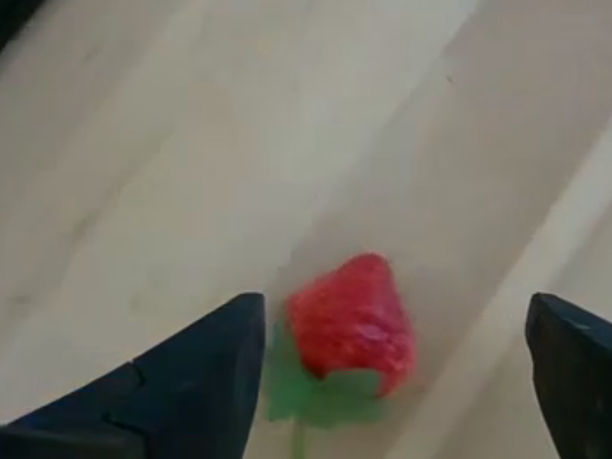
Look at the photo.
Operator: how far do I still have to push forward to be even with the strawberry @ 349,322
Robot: Around 12 millimetres to go.
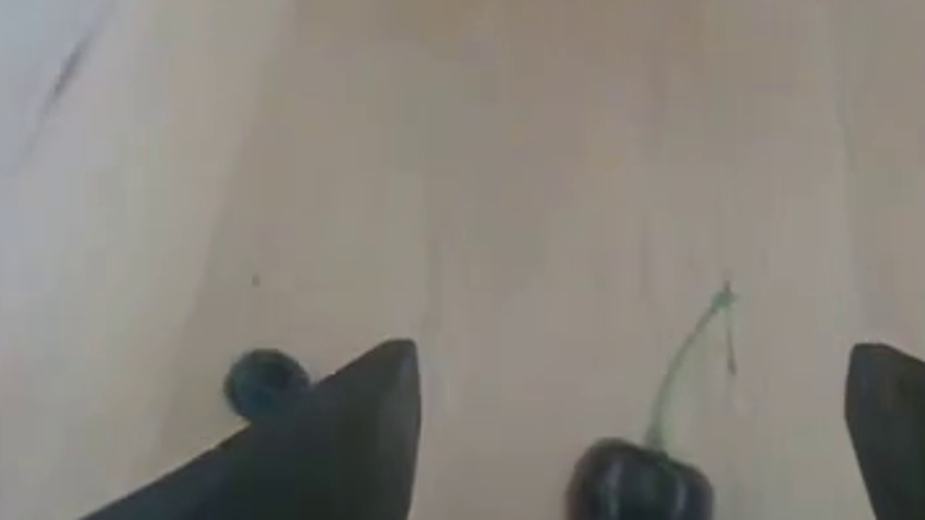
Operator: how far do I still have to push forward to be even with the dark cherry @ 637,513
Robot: Around 28 millimetres to go.
